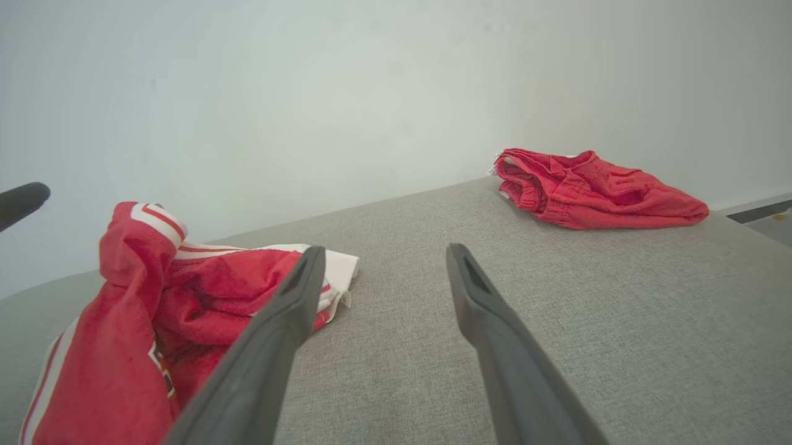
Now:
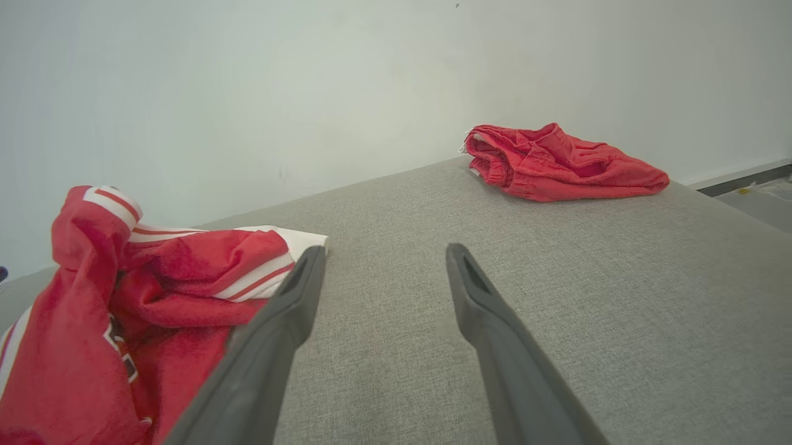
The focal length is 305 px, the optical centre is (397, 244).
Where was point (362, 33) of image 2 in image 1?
[394, 55]
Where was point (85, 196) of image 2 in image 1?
[133, 214]
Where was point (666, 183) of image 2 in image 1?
[705, 214]
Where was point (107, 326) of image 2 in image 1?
[152, 344]
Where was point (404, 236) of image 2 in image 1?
[434, 259]
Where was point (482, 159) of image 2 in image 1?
[513, 183]
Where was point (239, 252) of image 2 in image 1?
[276, 273]
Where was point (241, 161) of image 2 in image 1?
[270, 175]
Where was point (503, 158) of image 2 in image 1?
[536, 183]
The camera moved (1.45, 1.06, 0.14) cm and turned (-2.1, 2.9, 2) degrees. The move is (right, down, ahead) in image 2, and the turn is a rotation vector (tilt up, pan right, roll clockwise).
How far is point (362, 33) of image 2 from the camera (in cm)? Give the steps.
Match in image 1: (394, 55)
Lens distortion: small
Without the rotation = (394, 55) rotated by (2.1, -2.9, -2) degrees = (371, 39)
Disparity in x = 371 - 362 = 9 px, too small to triangulate
Estimated depth ≈ 50.5 cm
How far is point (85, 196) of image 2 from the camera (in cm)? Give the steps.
Match in image 1: (133, 214)
Lens distortion: too large to triangulate
Estimated depth ≈ 18.8 cm
